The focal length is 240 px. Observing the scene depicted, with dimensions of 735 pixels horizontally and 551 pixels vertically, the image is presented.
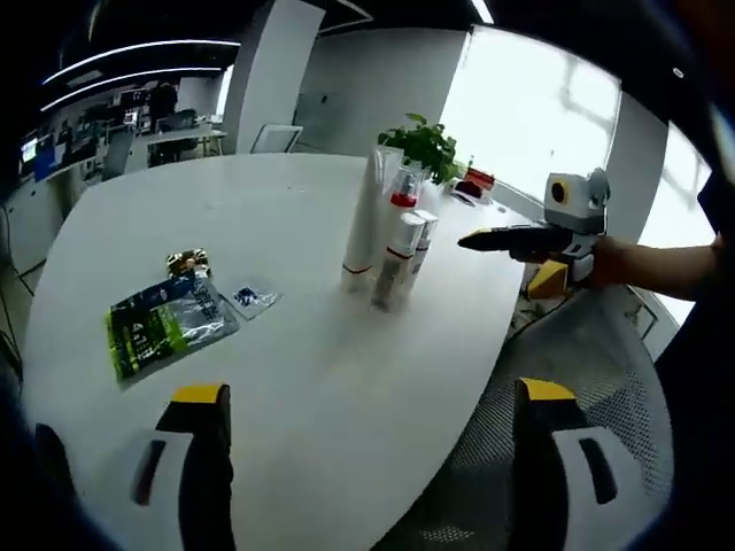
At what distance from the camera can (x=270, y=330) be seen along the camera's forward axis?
238mm

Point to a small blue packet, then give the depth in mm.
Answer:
(250, 299), 264 mm

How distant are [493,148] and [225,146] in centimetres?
308.1

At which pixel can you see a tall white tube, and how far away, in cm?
(365, 218), 26.7 cm

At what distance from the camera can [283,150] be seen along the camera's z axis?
4.325 feet

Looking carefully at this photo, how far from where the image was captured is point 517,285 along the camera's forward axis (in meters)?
0.494

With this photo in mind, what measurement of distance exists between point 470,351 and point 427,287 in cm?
13.3

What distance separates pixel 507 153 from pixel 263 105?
107.13 inches

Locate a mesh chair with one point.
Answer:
(563, 344)

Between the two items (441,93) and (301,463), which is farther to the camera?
(441,93)

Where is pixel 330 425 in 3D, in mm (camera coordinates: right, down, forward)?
(-36, 126, 174)

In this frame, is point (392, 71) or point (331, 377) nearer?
point (331, 377)

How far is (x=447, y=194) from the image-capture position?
3.811 feet

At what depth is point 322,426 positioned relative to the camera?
17.1 cm

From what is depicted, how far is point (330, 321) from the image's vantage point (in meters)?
0.273

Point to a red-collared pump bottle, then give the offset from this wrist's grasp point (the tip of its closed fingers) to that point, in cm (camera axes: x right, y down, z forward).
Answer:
(403,195), offset (4.2, -15.1, 17.3)

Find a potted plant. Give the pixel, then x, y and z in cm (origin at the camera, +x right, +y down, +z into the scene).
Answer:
[425,144], at (22.6, -56.0, 91.8)

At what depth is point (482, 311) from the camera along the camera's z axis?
0.370 m

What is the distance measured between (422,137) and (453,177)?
27.0 cm

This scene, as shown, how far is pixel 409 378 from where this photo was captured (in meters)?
0.236

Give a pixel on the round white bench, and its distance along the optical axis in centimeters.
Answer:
[287,379], 19.9 centimeters

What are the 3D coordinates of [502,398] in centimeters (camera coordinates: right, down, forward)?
(15.4, 14.8, 23.1)

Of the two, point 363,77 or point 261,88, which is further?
point 363,77
